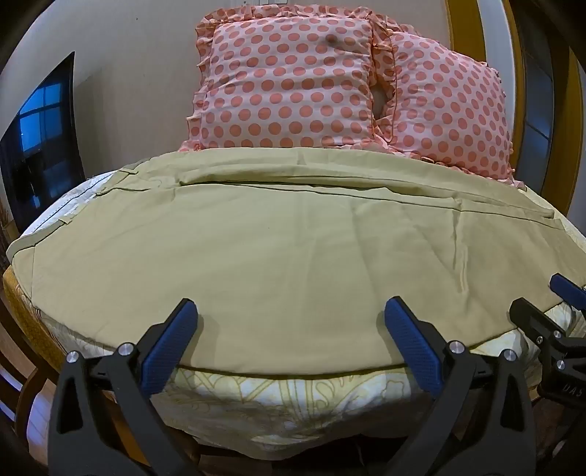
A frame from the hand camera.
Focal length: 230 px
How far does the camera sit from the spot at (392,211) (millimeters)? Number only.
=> 206
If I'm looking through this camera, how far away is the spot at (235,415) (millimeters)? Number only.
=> 79
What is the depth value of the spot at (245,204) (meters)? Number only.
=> 0.223
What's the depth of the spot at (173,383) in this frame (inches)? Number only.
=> 3.0
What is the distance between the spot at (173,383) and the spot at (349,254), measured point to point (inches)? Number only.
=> 5.3
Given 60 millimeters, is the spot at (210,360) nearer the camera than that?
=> No.
